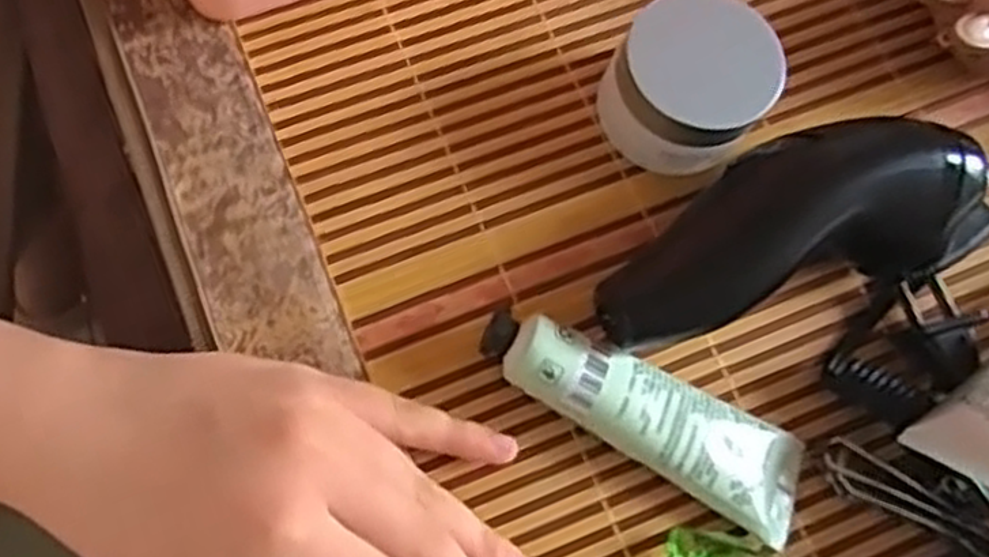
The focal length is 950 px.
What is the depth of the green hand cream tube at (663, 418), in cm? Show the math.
Edges: (494, 314), (795, 504)
Actual size ≈ 11.6 cm
Size in the image = √((795 - 494)² + (504 - 314)²) = 356 px
Distance from the camera = focal length · actual size / size in the image = 950 · 11.6 / 356 = 31.0 cm
